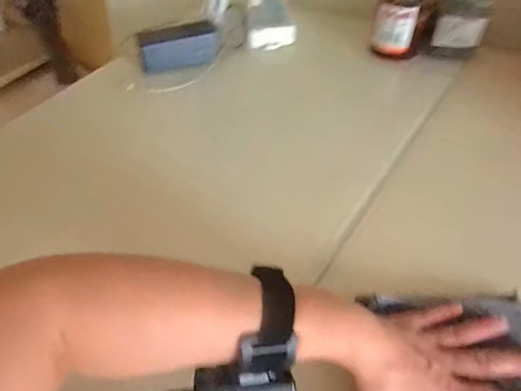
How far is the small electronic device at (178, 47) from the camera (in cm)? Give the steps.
Opposite edges: (139, 53), (220, 38)
Real span ≈ 13.1 cm
Span in the image = √((220 − 139)² + (53 − 38)²) = 82 px
Focal length ≈ 410 px
Distance = focal length × real span ÷ span in the image = 410 × 13.1 ÷ 82 = 65.5 cm
